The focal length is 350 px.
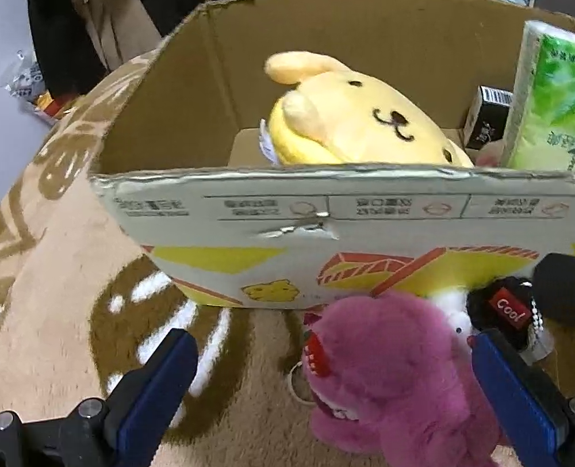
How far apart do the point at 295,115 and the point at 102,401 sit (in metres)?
0.109

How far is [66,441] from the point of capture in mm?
57

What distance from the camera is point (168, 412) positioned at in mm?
86

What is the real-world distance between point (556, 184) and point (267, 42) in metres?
0.180

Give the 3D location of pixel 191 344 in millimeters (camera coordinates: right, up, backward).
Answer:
(-31, -35, -107)

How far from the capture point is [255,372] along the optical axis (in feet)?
0.566

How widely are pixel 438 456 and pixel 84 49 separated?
112.9 centimetres

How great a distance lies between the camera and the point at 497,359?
0.270ft

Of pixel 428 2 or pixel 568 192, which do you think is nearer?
pixel 568 192

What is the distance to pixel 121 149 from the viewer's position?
122 millimetres

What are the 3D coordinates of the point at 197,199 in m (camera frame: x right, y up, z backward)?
(-0.027, 0.010, -0.103)

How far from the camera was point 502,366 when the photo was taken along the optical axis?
78 mm

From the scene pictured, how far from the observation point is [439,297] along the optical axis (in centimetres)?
14.8

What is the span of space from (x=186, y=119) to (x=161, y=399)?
0.468ft

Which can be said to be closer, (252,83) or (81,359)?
(81,359)

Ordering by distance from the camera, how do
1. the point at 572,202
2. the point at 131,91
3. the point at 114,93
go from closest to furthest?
the point at 572,202 < the point at 131,91 < the point at 114,93

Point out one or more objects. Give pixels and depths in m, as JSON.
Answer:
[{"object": "pink plush toy", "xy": [398, 376], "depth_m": 0.119}, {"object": "small black-and-white plush", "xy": [506, 312], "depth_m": 0.124}, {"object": "cardboard box", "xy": [341, 209], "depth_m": 0.101}]

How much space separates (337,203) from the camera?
99mm
